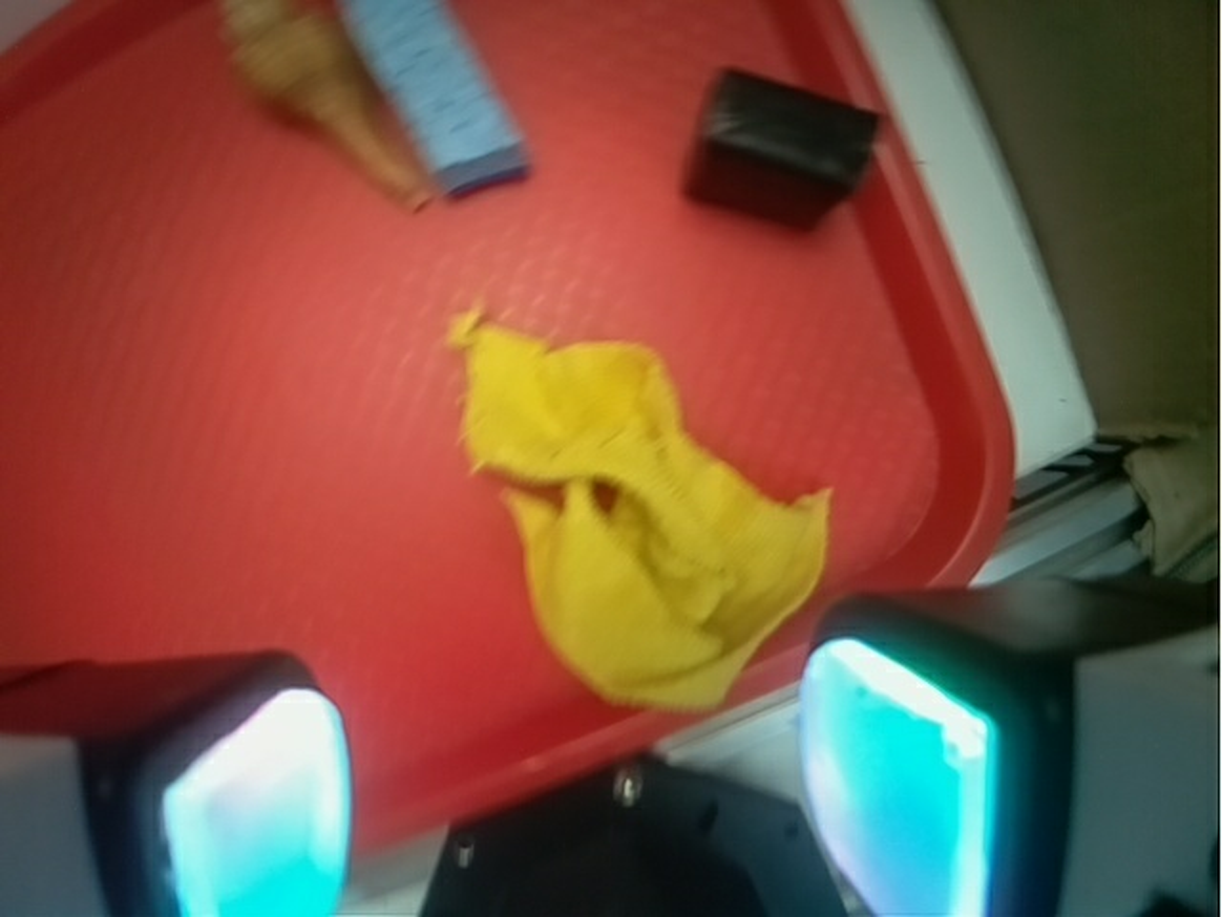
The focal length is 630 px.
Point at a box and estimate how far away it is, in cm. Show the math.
Location: (781, 146)
Edge pixels: (696, 128), (863, 178)
Apparent size = √((863 − 696)² + (178 − 128)²) = 174 px
True size ≈ 4.8 cm
Depth = focal length × true size / apparent size = 630 × 4.8 / 174 = 17.4 cm
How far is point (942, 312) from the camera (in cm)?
19.6
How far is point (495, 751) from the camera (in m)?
0.210
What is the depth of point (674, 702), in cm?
17.9
